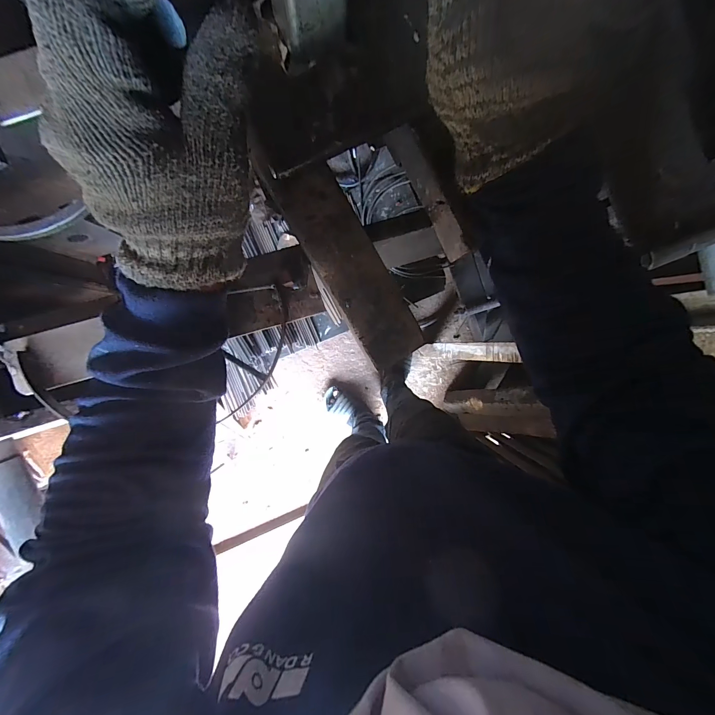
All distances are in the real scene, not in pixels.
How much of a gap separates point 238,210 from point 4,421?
315 millimetres

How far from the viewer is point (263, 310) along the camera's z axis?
0.307 meters

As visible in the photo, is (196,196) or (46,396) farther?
(46,396)

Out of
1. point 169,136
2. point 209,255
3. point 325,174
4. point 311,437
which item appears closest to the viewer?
point 169,136

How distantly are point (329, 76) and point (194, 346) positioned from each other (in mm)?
220

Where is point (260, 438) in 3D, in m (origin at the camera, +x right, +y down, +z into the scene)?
(-0.369, 0.308, 1.288)

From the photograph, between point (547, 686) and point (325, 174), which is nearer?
point (547, 686)

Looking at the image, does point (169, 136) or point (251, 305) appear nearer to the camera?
point (169, 136)

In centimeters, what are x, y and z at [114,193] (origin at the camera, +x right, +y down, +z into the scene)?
(-11.2, -7.6, 15.7)

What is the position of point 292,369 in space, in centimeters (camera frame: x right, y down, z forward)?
(-24.2, 4.6, 127.1)

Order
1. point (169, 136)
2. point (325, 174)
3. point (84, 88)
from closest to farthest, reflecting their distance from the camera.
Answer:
point (84, 88) < point (169, 136) < point (325, 174)

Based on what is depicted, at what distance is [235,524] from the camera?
1.282 metres

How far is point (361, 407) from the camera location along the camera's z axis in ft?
4.298

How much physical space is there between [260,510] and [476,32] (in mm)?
1427

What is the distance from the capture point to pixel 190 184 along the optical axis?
6.49 inches

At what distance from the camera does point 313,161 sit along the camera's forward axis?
0.255 metres

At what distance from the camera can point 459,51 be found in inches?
6.42

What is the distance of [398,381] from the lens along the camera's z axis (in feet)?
3.968

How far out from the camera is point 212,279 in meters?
0.201

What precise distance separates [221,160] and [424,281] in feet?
2.501

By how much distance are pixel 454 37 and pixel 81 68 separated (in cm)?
15.8

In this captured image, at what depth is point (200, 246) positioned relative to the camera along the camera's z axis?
18.8 centimetres

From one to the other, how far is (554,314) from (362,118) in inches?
8.16
